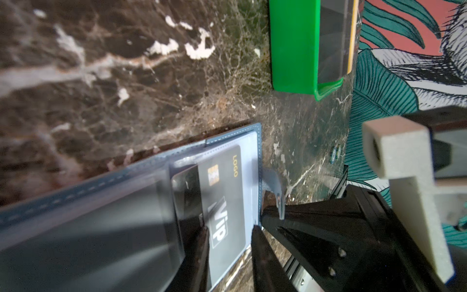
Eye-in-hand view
Input: What's the distance between the gripper's fingertips and the black VIP credit card at (219, 170)?
A) 0.03 m B) 0.06 m
Output: A
